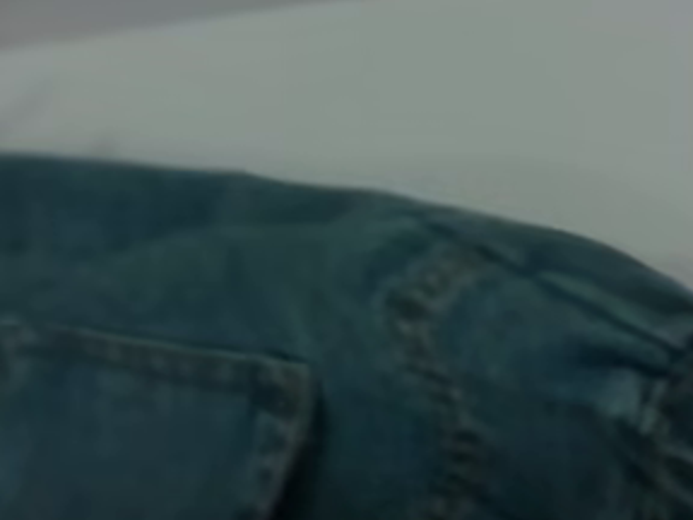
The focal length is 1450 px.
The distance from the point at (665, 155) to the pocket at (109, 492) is 16.1 cm.
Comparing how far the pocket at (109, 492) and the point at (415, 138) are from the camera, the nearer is the pocket at (109, 492).
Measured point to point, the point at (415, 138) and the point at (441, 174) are 2.0 cm apart.
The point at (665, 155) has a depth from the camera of 37.3 cm.
